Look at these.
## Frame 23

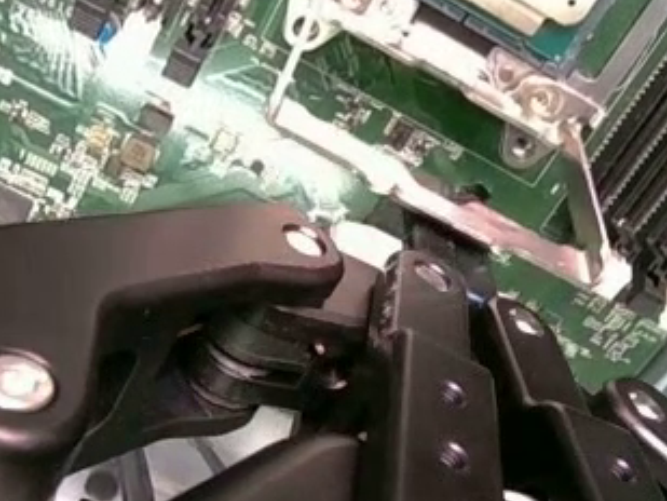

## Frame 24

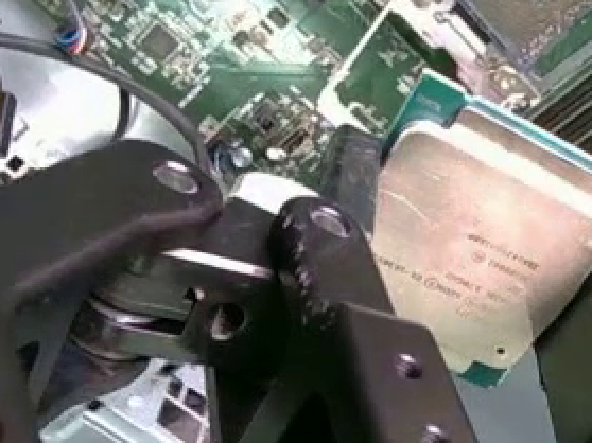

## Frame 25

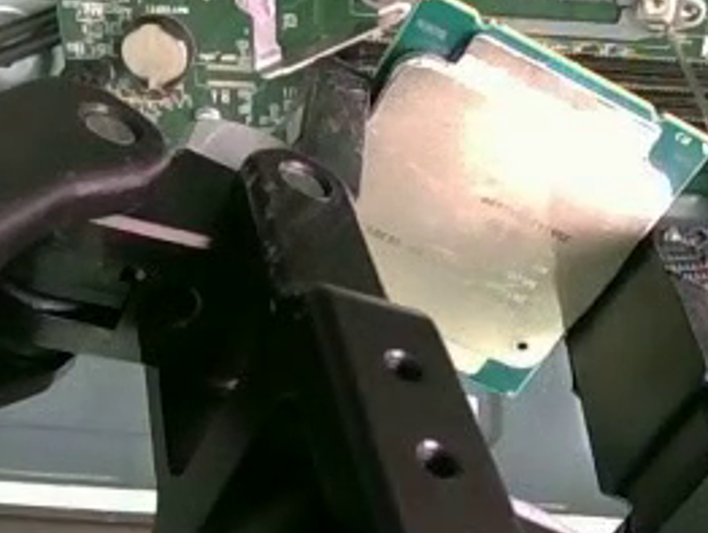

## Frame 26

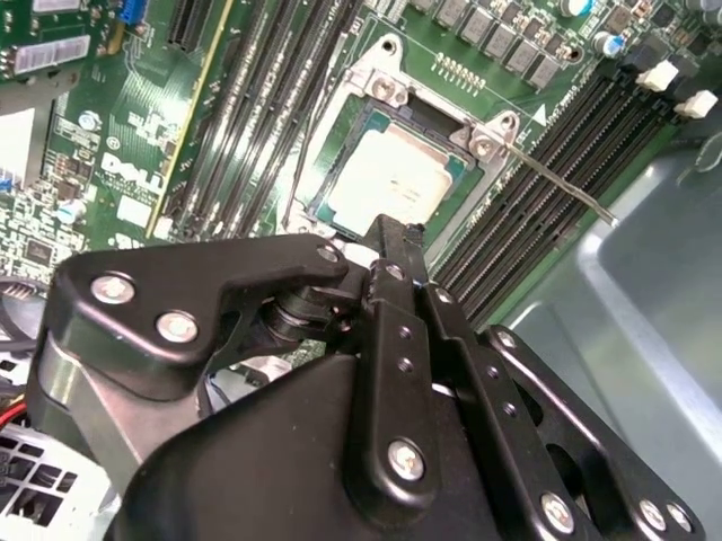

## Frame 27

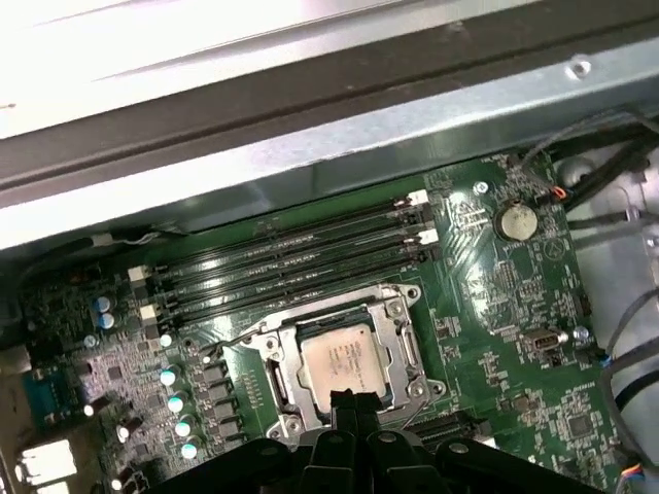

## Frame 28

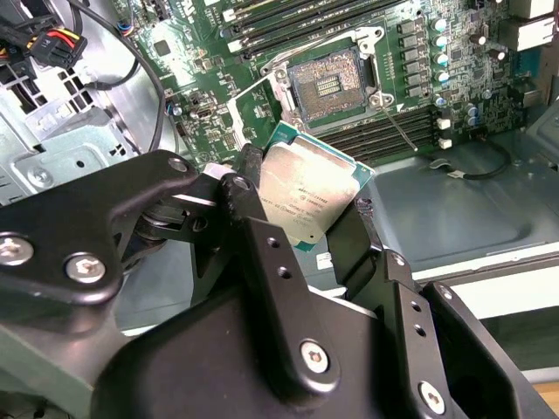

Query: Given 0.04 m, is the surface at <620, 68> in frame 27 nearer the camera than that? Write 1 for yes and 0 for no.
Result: 0
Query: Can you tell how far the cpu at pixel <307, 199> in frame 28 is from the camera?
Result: That's 0.148 m.
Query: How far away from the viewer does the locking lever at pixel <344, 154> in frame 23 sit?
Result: I'd say 0.195 m.
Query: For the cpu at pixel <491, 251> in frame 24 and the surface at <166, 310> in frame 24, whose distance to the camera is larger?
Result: The cpu at pixel <491, 251> in frame 24 is the farther one.
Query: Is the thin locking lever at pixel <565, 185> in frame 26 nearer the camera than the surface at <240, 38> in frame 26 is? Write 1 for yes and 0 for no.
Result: 0
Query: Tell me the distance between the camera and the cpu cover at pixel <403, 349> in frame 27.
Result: Around 0.220 m.
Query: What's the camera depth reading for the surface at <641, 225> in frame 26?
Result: Close to 0.185 m.
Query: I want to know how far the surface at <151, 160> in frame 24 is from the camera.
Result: Close to 0.110 m.
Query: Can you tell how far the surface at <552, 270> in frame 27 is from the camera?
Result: It's about 0.229 m away.
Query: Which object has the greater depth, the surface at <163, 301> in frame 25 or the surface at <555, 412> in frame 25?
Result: The surface at <555, 412> in frame 25, it's more distant.
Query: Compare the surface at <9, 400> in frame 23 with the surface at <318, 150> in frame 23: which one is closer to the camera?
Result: the surface at <9, 400> in frame 23
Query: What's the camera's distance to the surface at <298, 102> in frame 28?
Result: Roughly 0.301 m.
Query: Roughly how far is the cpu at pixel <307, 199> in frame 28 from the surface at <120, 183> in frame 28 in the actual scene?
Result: Somewhere around 0.081 m.
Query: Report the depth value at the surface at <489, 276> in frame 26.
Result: Roughly 0.216 m from the viewpoint.
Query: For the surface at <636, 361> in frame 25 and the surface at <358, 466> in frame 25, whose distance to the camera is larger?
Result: The surface at <636, 361> in frame 25 is deeper.
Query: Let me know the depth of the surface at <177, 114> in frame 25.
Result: Its depth is about 0.348 m.
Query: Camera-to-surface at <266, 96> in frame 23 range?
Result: It's roughly 0.194 m from the lens.
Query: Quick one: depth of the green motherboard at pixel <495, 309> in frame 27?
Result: About 0.228 m.
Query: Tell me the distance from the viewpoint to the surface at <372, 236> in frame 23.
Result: Close to 0.146 m.
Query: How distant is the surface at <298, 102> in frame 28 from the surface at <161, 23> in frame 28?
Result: I'd say 0.126 m.
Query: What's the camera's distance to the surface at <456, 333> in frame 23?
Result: 0.115 m or so.
